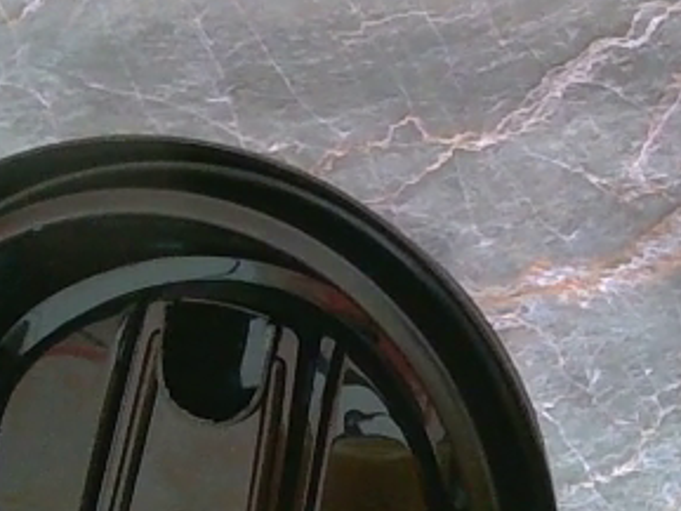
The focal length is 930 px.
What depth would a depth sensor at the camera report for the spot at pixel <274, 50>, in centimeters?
17.0 centimeters.
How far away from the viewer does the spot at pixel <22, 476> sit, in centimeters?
12.8 centimeters.
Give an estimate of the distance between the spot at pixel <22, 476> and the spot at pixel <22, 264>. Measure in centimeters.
3.3 centimeters.
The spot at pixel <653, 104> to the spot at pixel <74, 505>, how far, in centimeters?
11.9 centimeters.
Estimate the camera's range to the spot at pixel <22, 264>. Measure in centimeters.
11.1 centimeters.
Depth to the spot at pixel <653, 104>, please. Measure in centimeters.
16.7 centimeters.
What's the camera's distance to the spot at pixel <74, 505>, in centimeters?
12.7 centimeters.
